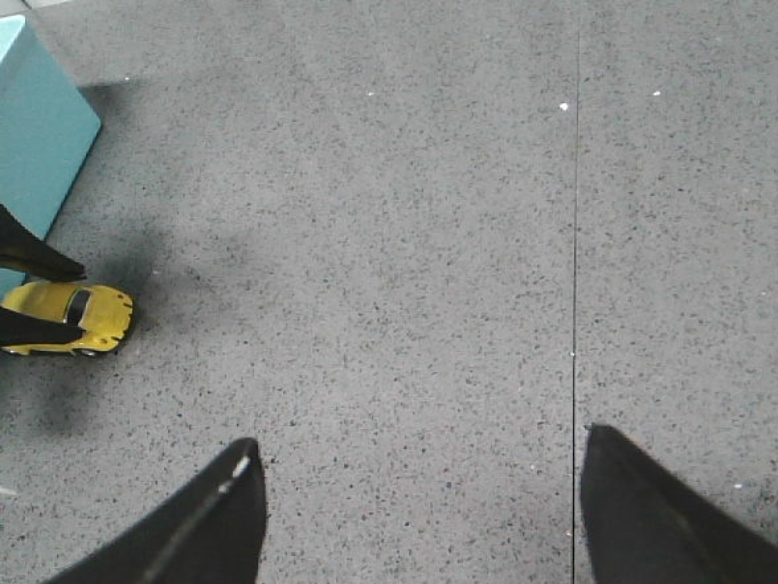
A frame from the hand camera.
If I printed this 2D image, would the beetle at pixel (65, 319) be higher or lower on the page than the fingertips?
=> higher
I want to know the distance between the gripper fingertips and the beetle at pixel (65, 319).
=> 15 in
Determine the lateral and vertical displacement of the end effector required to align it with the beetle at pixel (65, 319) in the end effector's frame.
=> left: 9 in; down: 3 in
